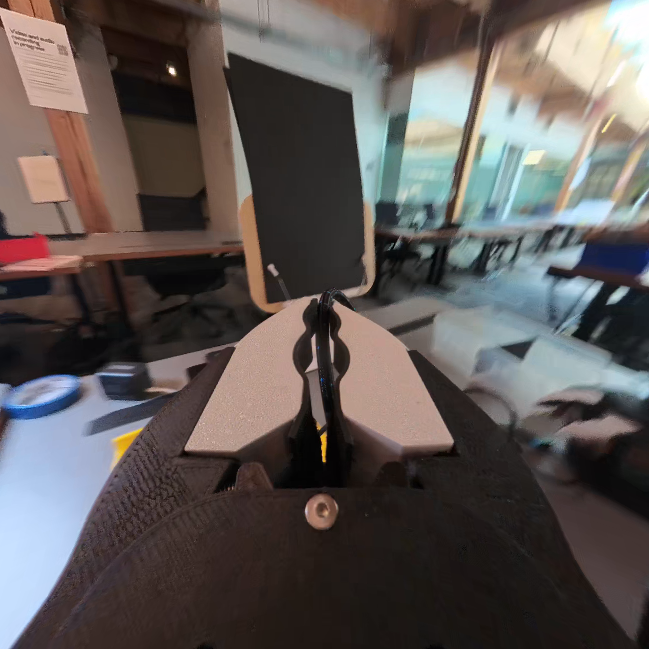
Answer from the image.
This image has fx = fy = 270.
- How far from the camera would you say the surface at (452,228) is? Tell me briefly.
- Maybe 292 cm.
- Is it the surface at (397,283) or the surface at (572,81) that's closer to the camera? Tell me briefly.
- It's the surface at (397,283).
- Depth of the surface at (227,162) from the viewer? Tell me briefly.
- 436 cm, roughly.
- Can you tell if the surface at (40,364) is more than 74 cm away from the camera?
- Yes
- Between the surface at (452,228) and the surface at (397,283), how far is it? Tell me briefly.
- Close to 97 cm.
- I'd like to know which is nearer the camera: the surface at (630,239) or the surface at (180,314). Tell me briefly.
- The surface at (630,239).
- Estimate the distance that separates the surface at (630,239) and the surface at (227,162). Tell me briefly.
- My estimate is 482 cm.
